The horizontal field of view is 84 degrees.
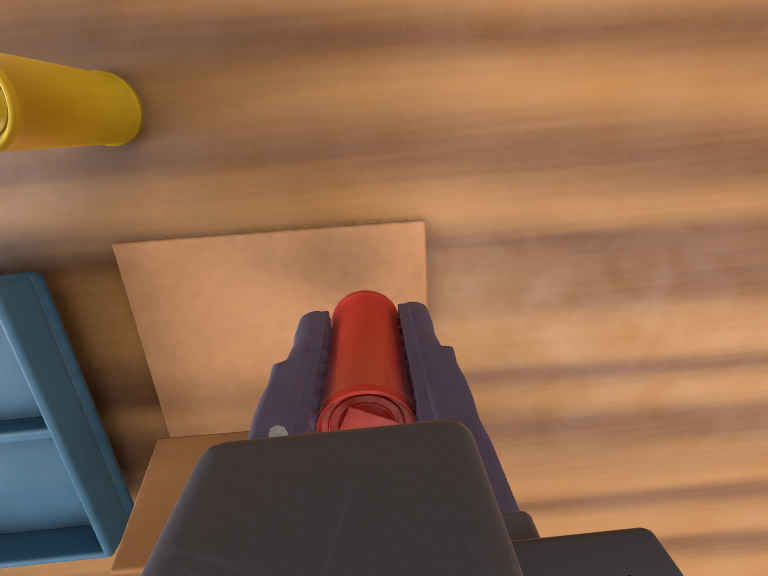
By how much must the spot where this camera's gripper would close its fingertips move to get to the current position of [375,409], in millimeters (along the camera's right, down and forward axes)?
(5, 17, -55)

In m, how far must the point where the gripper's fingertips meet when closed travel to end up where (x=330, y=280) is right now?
0.040

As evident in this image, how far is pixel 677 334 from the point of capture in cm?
22.1

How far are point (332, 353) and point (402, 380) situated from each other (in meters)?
0.027

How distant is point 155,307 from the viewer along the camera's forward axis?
0.654 ft

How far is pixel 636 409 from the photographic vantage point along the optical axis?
237 millimetres

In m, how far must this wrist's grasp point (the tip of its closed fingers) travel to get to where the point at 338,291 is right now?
0.038

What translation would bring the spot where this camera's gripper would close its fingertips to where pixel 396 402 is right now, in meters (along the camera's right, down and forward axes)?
(0.011, 0.015, -0.056)

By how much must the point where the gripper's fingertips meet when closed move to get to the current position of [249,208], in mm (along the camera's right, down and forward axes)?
(-52, -50, 20)

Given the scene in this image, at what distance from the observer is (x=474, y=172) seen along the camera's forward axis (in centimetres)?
18.7

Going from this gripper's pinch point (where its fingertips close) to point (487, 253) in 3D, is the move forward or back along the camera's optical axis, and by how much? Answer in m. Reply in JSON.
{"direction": "forward", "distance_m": 0.033}

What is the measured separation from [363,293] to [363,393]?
0.067m

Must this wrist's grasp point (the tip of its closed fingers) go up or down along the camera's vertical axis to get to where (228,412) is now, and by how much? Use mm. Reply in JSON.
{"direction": "down", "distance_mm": 50}

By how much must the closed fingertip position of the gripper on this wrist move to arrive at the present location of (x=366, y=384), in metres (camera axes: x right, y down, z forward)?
(0.003, 0.009, -0.060)

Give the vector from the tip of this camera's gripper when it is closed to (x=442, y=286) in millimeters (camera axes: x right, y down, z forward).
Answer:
(36, -16, 38)

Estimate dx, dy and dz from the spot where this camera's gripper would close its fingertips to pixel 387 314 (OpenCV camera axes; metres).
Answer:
(0.009, -0.005, -0.011)

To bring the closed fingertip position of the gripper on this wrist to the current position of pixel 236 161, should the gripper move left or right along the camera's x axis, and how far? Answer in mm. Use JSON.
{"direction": "left", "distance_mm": 55}

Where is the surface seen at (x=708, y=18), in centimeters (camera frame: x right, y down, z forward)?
(12.9, -10.7, 17.0)

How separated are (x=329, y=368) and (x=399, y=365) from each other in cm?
2.1

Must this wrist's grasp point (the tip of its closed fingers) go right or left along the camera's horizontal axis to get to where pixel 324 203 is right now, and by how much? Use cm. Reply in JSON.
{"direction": "left", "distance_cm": 1.9}
